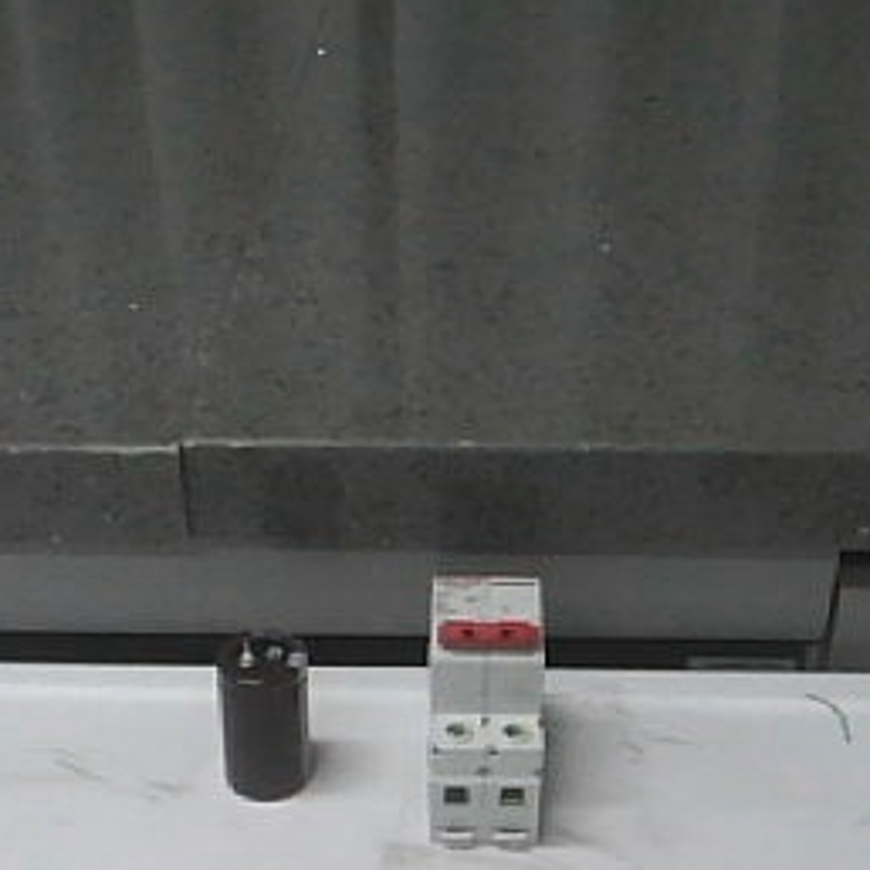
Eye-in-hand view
* **the breaker at 485,621 grip opening (millimeters):** 35
* **breadth of the black cylinder at 258,665 (millimeters):** 27
* **real length of the black cylinder at 258,665 (millimeters):** 57
* **the breaker at 485,621 actual length (millimeters):** 84
